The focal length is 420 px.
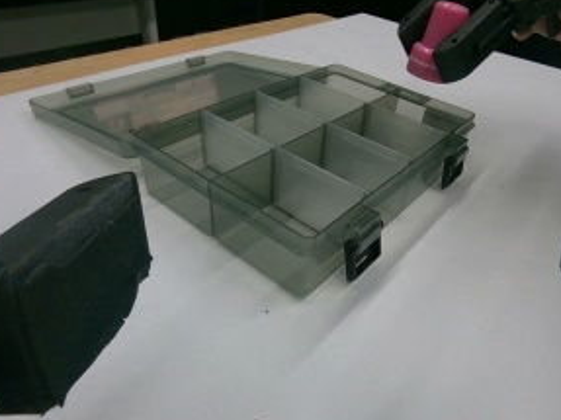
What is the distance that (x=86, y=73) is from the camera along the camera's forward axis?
0.452m

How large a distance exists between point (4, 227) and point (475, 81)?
1.560ft

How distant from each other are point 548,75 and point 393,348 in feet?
1.689

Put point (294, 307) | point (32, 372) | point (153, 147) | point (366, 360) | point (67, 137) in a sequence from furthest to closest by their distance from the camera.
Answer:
point (67, 137), point (153, 147), point (294, 307), point (366, 360), point (32, 372)

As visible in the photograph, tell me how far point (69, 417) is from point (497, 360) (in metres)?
0.173

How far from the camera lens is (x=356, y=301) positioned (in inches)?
8.10

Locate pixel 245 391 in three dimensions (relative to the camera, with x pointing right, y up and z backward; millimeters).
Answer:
(-13, -71, -168)

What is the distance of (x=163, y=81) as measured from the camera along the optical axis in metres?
0.403

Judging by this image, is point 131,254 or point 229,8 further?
point 229,8

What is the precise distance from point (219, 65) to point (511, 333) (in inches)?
14.59

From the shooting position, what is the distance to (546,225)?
0.859 ft

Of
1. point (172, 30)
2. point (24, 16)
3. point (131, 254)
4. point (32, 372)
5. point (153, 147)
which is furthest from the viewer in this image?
point (172, 30)

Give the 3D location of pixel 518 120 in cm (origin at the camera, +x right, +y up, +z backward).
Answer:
(23.8, 9.0, -39.8)

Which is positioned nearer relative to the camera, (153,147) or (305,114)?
(153,147)

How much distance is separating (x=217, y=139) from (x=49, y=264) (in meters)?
0.210

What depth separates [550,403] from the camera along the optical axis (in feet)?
0.541

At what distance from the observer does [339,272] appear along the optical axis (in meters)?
0.222

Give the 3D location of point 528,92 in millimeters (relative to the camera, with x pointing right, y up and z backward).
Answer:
(289, 137, -462)

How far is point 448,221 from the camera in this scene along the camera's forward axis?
0.857ft

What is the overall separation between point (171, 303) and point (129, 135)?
100 mm

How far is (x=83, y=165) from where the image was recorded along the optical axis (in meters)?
0.291

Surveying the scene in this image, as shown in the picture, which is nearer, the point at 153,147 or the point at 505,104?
the point at 153,147

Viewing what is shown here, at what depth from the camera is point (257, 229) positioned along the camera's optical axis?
0.192 meters
